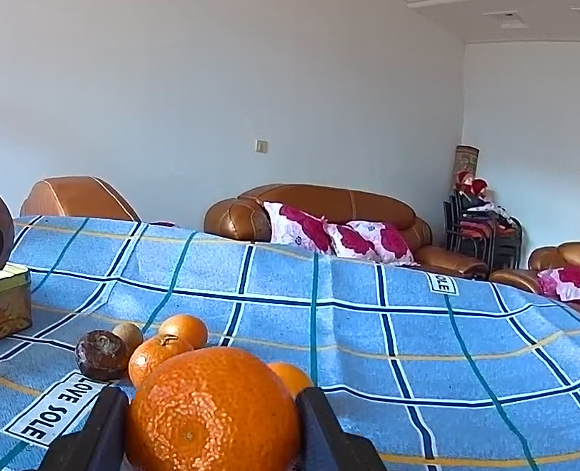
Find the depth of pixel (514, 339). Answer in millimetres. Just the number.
411
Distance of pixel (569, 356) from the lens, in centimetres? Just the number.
34
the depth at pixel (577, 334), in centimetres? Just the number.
37
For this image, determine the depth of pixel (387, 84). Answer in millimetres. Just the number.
3796
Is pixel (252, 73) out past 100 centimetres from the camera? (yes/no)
yes
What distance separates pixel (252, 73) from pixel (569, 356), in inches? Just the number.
118
